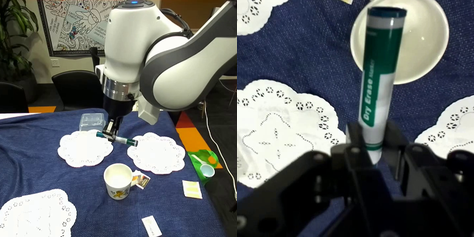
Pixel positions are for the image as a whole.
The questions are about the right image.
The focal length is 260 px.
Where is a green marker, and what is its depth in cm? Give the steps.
Position in the image: (381, 85)
Endpoints: (361, 81), (393, 87)
Apparent size = √((393 - 361)² + (87 - 81)²) = 33 px
True size ≈ 1.7 cm
Depth = focal length · true size / apparent size = 260 · 1.7 / 33 = 13.4 cm
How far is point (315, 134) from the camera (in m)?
0.45
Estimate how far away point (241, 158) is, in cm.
49.2
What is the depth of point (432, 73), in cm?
37.1
